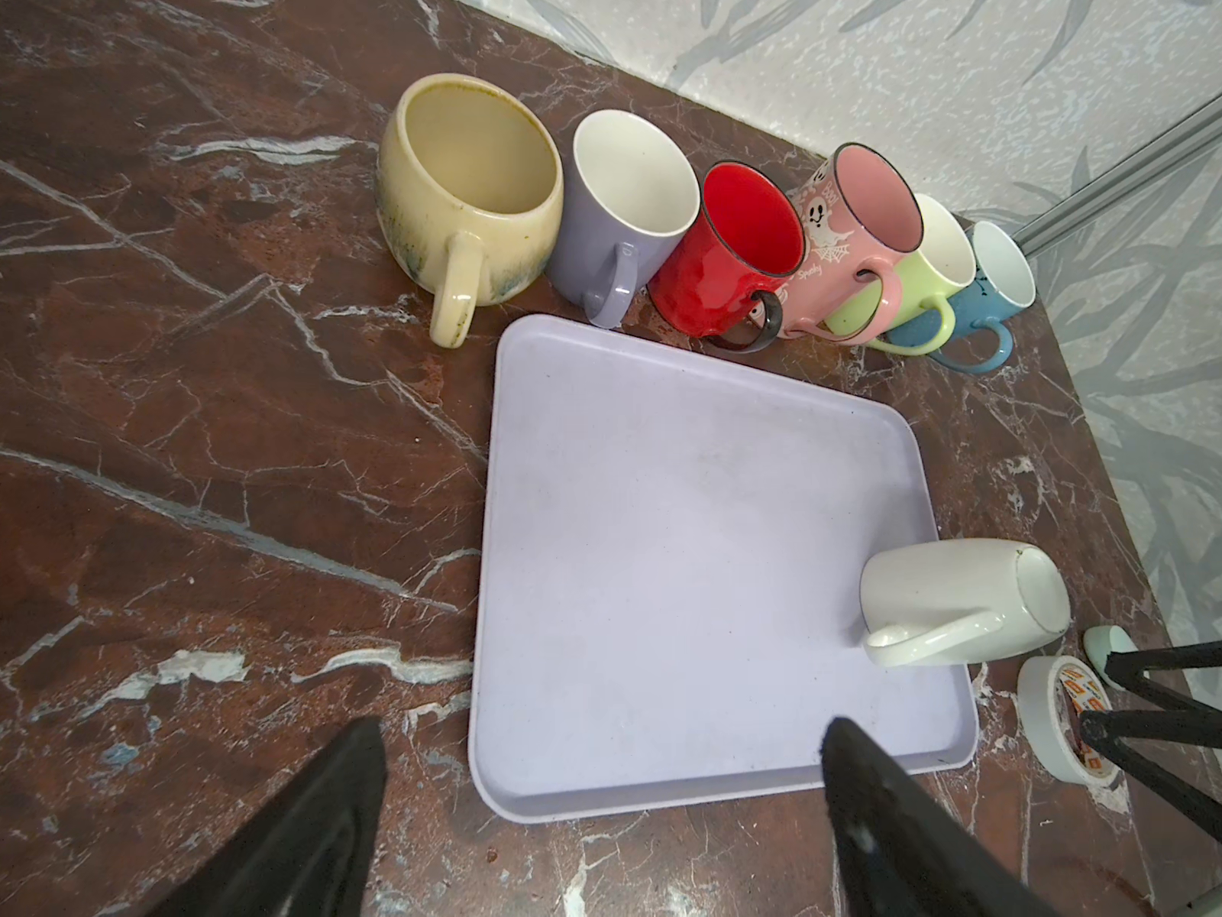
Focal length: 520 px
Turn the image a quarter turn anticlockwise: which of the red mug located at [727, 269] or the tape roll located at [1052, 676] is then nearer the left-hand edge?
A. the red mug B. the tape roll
A.
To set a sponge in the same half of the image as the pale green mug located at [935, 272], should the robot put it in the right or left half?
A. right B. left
A.
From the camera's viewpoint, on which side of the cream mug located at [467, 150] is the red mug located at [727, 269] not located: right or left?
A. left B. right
A.
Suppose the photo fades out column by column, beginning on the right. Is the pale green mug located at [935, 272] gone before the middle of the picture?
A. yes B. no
A.
